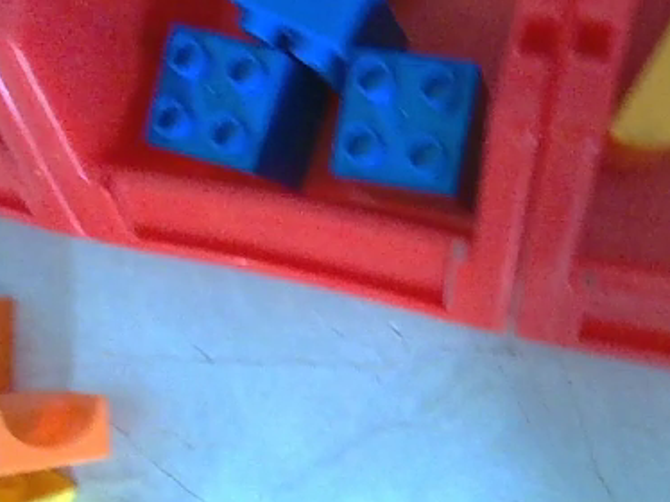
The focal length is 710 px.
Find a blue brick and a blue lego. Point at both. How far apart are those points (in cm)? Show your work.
Blue brick: pixel (310, 0), depth ~ 16.6 cm
Blue lego: pixel (411, 106), depth ~ 16.8 cm
Gap in the image plane ~ 3.4 cm
Depth gap = 16.8 - 16.6 = 0.2 cm
Straight-line distance = sqrt(gap in the image plane**2 + depth gap**2) = sqrt(3.4**2 + 0.2**2) = 3.4 cm
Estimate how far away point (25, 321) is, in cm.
24.0
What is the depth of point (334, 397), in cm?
21.9
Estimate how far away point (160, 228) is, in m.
0.19
